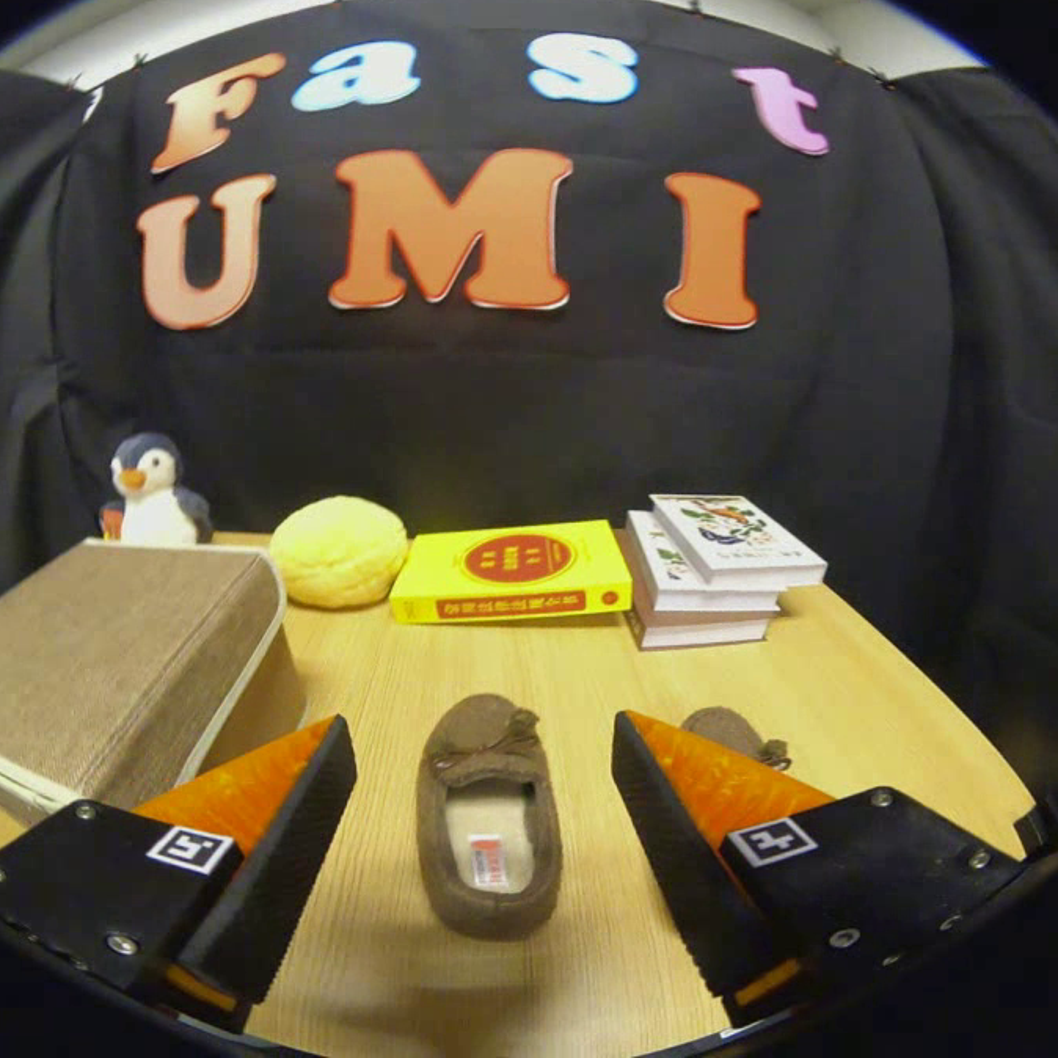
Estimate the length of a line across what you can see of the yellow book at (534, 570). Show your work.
Actual size ~ 25.9 cm
Opposite edges: (396, 581), (625, 564)
Size in the image = sqrt((625 - 396)**2 + (581 - 564)**2) = 230 px
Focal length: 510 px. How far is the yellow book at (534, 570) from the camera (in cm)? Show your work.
Distance from the camera = focal length * actual size / size in the image = 510 * 25.9 / 230 = 57.4 cm
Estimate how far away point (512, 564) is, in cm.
58.9
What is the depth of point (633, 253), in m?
0.672
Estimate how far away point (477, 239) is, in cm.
66.7
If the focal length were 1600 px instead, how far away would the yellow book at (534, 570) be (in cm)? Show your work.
Distance from the camera = focal length * actual size / size in the image = 1600 * 25.9 / 230 = 180.2 cm
